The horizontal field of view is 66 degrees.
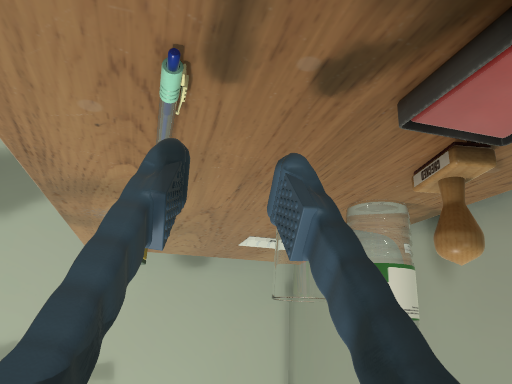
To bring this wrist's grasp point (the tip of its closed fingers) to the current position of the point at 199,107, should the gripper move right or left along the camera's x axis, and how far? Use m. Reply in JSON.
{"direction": "left", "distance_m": 0.022}

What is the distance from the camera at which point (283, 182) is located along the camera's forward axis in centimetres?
16.3

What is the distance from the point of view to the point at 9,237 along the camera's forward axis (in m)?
0.790

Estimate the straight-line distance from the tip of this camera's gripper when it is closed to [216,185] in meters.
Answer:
0.193

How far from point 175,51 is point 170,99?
0.114ft

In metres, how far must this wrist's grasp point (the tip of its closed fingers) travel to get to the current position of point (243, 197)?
0.224

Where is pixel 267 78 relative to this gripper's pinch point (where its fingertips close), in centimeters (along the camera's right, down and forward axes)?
(1.7, -5.3, 2.7)

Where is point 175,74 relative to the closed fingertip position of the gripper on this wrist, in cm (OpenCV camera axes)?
(-2.7, -5.1, 1.2)

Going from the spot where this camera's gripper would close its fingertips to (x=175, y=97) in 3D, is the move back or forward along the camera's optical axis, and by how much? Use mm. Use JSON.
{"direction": "forward", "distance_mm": 32}

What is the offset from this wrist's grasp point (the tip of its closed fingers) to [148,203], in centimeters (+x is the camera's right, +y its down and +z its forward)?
(-2.5, 0.9, -4.3)

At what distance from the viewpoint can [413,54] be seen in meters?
0.182

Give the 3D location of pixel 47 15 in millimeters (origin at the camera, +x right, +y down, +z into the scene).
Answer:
(-88, -74, 167)

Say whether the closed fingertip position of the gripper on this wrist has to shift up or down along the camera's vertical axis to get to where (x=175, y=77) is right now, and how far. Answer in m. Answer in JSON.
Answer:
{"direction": "up", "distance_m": 0.050}

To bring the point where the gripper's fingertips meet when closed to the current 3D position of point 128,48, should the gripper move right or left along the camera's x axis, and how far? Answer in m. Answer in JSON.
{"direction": "left", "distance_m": 0.048}

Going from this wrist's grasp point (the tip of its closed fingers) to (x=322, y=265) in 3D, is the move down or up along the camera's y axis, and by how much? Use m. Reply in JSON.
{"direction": "down", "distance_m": 0.030}

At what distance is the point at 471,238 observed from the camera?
25.8cm

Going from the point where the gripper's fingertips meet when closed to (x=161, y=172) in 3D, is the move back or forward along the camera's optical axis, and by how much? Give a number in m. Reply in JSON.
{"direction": "back", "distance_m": 0.030}

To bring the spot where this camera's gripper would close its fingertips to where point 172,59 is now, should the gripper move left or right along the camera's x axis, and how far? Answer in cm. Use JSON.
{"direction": "left", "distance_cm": 2.6}
